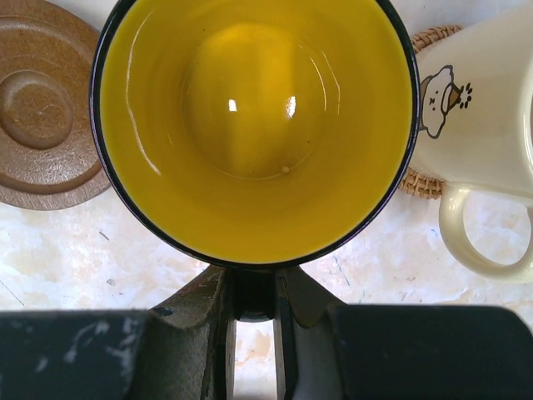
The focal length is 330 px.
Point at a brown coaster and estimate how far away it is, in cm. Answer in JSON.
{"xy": [51, 167], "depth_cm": 18.0}
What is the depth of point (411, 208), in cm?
20.8
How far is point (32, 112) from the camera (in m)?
0.175
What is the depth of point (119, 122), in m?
0.091
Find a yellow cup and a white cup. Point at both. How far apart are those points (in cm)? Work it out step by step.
Yellow cup: at (256, 121), depth: about 13.1 cm
White cup: at (475, 145), depth: about 11.8 cm
Gap across the image: about 8.1 cm
Depth gap = 13.1 - 11.8 = 1.3 cm
Total distance = sqrt(gap across the image^2 + depth gap^2) = sqrt(8.1^2 + 1.3^2) = 8.2 cm
